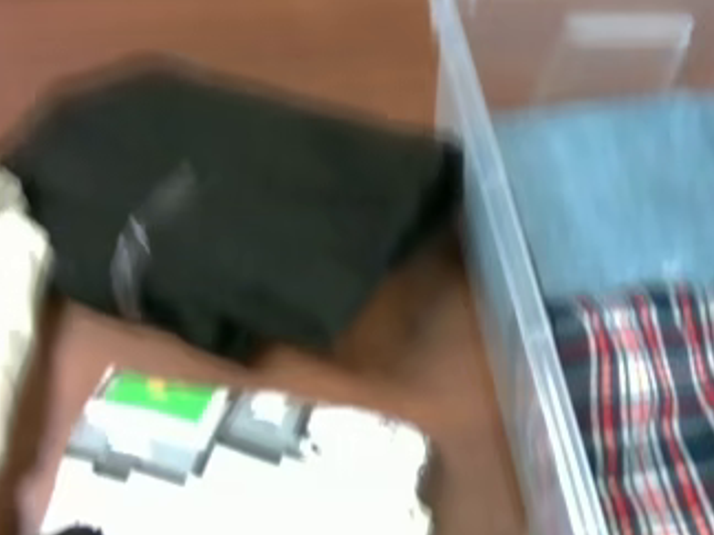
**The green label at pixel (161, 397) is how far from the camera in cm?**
43

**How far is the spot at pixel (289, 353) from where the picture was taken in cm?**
45

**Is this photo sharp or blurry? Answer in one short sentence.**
The photo is blurry.

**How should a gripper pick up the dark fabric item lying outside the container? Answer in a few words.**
Pinch a fold and lift gently.

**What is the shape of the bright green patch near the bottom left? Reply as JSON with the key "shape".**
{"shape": "rectangle"}

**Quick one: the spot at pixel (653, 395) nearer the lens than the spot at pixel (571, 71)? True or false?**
True

